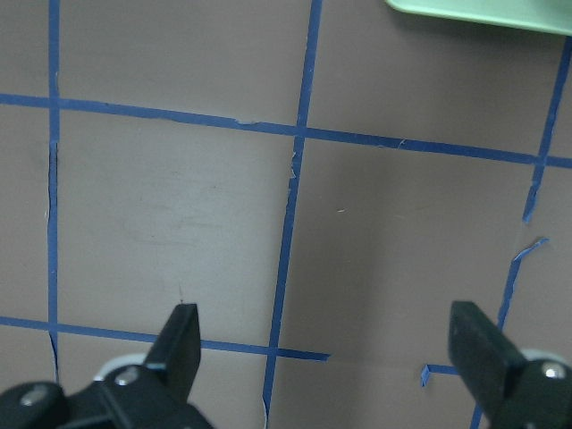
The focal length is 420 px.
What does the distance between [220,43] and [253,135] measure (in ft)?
0.288

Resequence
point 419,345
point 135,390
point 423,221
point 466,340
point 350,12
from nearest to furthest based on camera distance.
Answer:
point 135,390 → point 466,340 → point 350,12 → point 423,221 → point 419,345

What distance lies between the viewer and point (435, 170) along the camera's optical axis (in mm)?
408

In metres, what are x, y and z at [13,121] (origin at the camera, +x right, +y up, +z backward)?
(-0.267, 0.087, -0.398)

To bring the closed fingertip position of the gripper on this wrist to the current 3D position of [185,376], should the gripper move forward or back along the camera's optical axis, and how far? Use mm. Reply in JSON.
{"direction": "back", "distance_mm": 33}

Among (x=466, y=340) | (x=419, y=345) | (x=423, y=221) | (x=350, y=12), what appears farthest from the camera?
(x=419, y=345)

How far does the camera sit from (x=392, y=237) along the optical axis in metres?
0.423

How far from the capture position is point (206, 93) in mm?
392

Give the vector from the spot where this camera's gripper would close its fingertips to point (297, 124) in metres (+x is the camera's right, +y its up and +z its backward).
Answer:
(-0.008, 0.123, -0.239)

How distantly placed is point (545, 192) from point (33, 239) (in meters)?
0.515

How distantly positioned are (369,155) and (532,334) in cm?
26.3

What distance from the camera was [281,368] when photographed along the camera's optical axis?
455mm

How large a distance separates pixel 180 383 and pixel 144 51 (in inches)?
13.65

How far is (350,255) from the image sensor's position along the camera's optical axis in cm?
42.7

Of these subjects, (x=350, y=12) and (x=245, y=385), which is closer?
(x=350, y=12)

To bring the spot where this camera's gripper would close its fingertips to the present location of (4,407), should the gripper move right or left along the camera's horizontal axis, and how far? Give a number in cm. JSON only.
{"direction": "left", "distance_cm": 7.3}

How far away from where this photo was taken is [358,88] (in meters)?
0.391

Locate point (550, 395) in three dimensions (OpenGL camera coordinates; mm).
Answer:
(56, -40, -90)

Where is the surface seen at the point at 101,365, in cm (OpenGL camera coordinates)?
(-20.9, -16.6, -45.4)

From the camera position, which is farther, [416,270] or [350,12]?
[416,270]

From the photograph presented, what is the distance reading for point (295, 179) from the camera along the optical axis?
409mm

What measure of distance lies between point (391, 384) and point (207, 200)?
28.2cm

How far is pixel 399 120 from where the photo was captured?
39.7 centimetres

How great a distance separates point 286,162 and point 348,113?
0.243ft

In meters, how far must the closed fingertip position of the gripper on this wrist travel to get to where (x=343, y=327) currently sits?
0.300

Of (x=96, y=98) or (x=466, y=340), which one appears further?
(x=96, y=98)

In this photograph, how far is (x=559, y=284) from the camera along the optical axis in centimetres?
43.4
